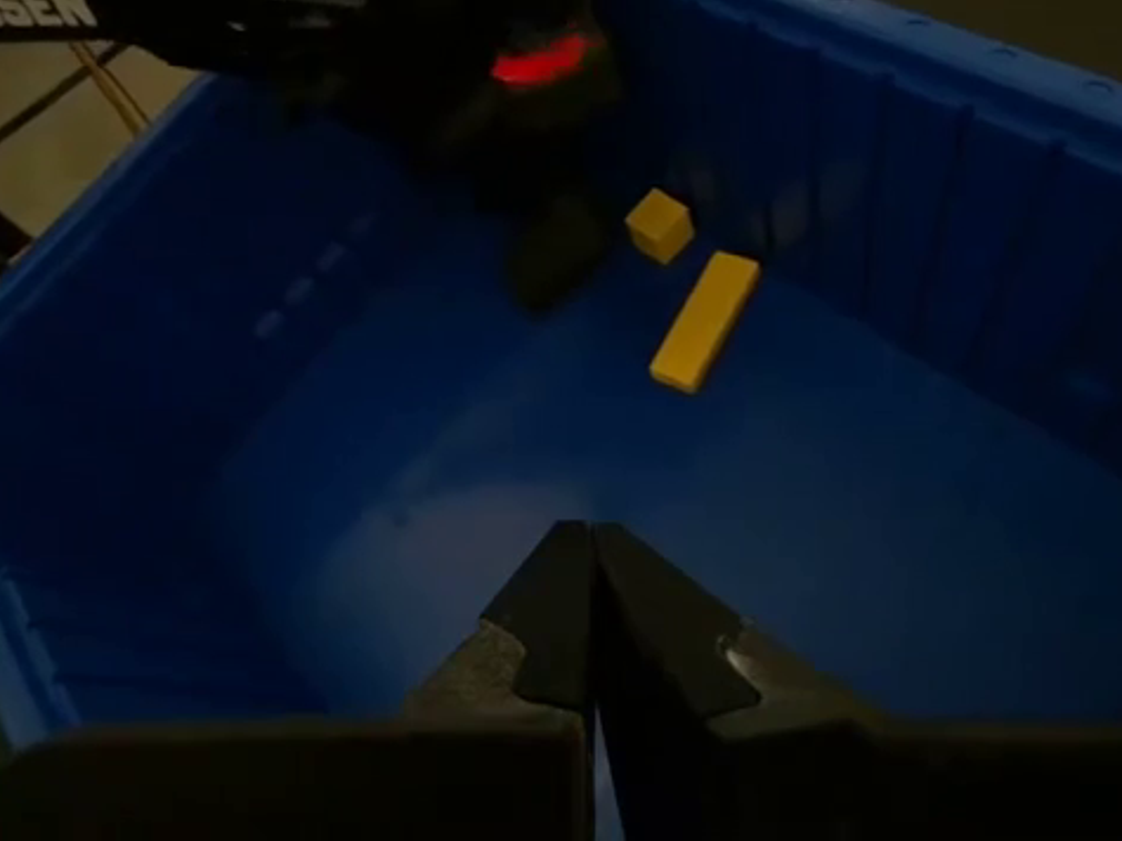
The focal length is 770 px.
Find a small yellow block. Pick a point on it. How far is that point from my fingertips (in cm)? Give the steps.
Where the fingertips would meet: pixel (592, 548), depth ≈ 10.9 cm
Small yellow block: pixel (714, 305), depth ≈ 46.1 cm
Forward = object depth − fingertip depth = 46.1 − 10.9 = 35.2 cm
Right of the fingertips ≈ 10.7 cm
Down from the fingertips ≈ -8.6 cm
Distance = √(forward² + right² + down²) = √(35.2² + 10.7² + (-8.6)²) = 37.8 cm
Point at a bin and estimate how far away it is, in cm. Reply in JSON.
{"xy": [246, 435], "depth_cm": 55.9}
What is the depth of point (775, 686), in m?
0.062
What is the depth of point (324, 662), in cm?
46.6
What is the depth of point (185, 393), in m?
0.512
